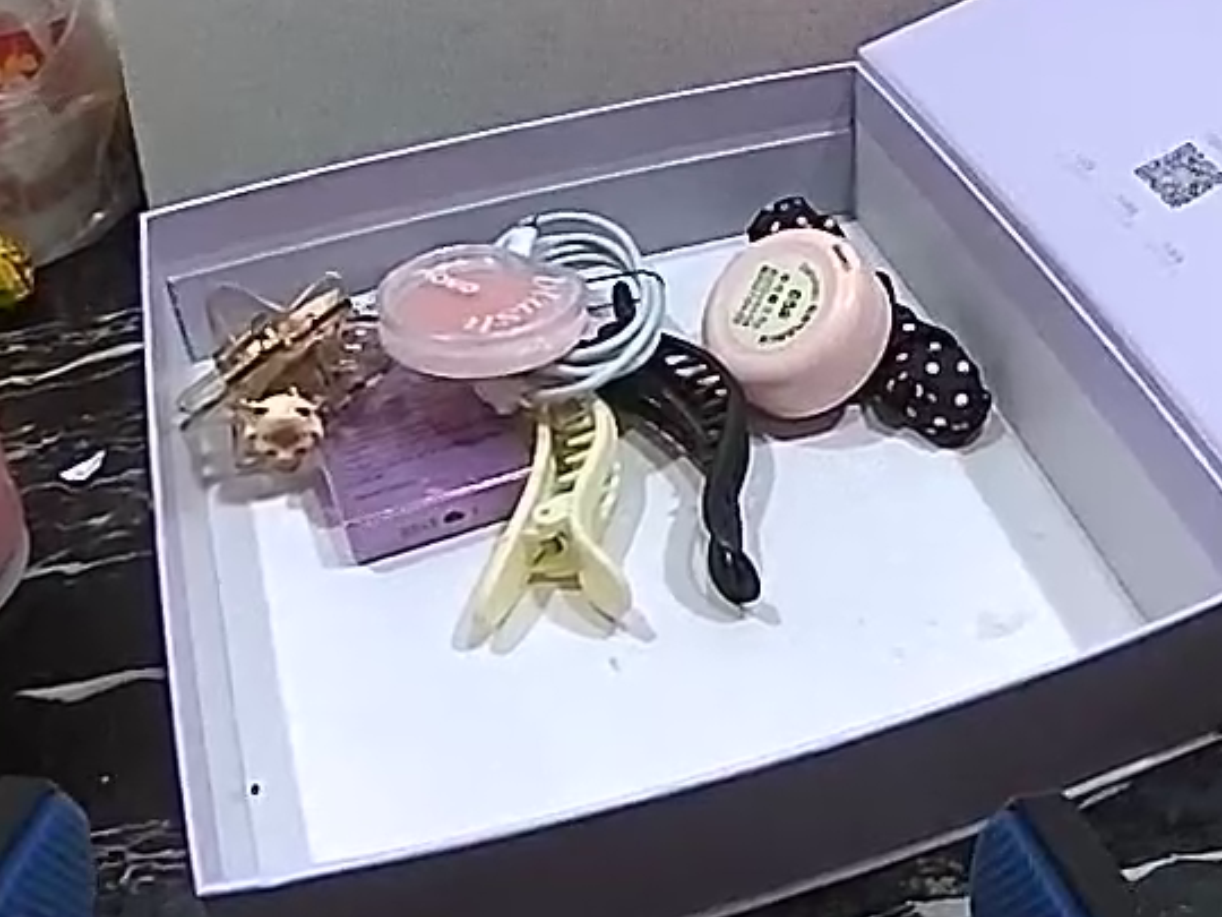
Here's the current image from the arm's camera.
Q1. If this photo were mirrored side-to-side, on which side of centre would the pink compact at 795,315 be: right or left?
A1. Left

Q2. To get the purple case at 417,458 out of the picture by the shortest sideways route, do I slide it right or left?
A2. Left

